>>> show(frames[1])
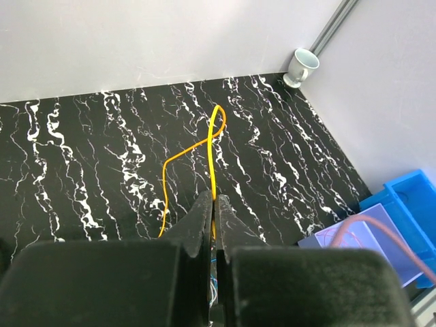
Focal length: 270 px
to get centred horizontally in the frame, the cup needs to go left.
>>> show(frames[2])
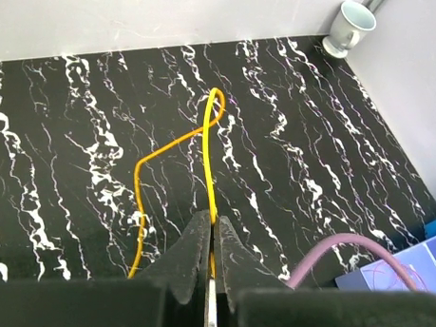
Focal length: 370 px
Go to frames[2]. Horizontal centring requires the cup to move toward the left.
